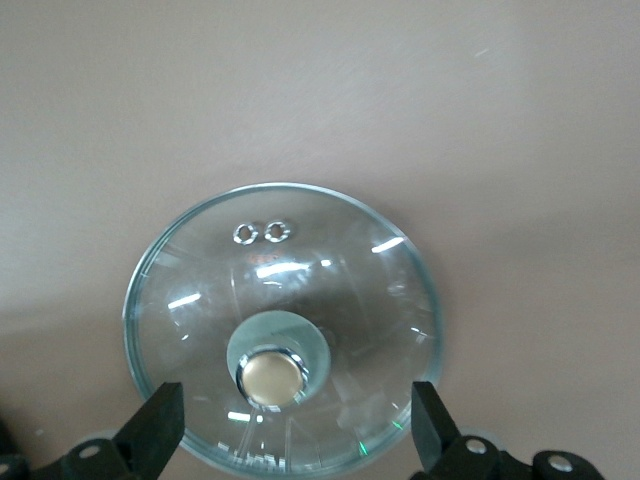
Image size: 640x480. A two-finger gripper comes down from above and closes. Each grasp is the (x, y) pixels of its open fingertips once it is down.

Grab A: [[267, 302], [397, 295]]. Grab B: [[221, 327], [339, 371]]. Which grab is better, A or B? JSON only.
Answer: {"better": "B", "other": "slips"}

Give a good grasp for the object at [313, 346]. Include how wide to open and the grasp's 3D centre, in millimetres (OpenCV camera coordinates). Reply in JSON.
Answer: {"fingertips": [[216, 333], [344, 364]], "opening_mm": 90, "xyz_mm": [-29, 72, 266]}

